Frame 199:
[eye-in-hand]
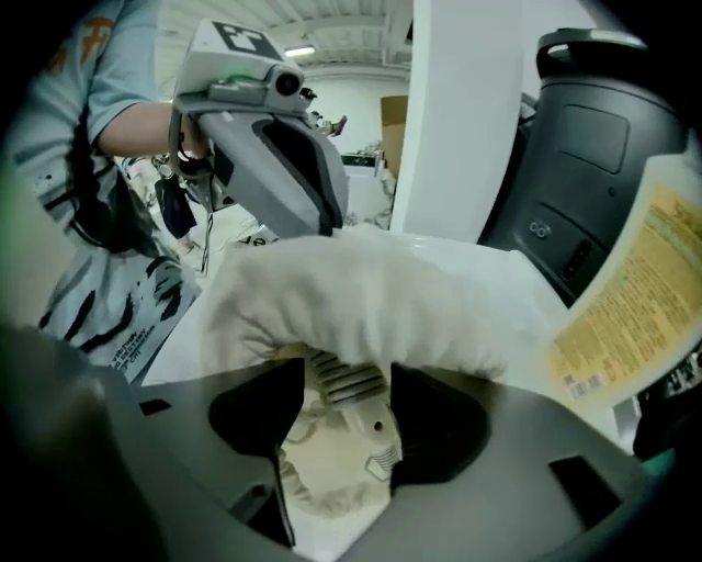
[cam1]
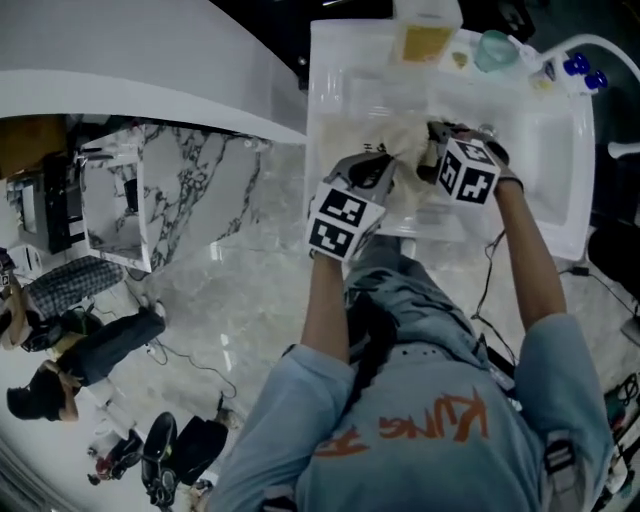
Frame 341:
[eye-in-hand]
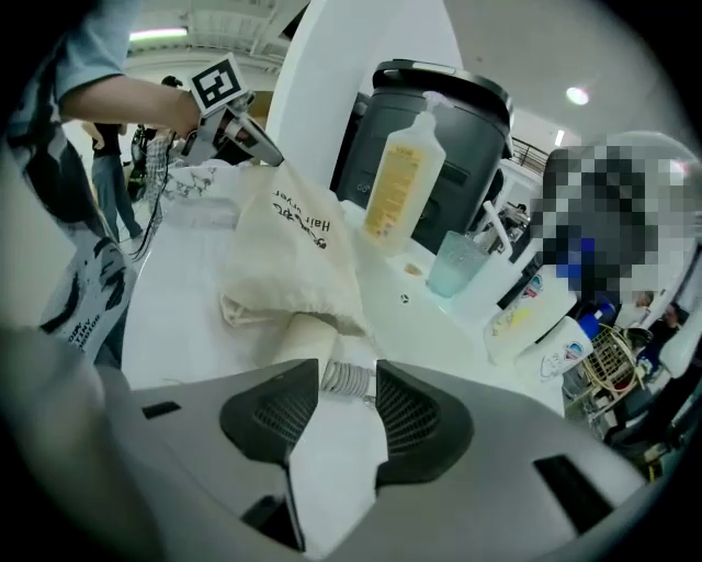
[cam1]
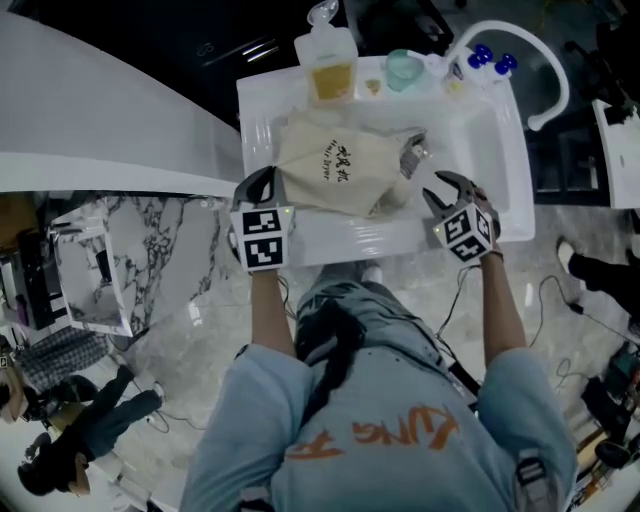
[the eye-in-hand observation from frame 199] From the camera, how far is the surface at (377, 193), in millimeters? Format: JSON {"answer_mm": 647}
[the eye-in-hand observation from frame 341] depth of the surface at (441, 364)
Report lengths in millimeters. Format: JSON {"answer_mm": 245}
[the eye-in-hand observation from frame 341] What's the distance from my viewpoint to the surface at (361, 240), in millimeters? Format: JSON {"answer_mm": 346}
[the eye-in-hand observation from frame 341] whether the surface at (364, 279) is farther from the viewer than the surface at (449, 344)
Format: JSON {"answer": true}
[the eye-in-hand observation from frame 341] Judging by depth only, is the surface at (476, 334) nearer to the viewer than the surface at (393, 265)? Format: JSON {"answer": true}
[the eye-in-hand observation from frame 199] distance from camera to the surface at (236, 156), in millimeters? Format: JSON {"answer_mm": 56}
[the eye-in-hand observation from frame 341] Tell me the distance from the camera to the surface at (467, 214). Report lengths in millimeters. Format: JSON {"answer_mm": 448}
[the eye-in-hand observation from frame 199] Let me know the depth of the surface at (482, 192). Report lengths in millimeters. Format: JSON {"answer_mm": 328}
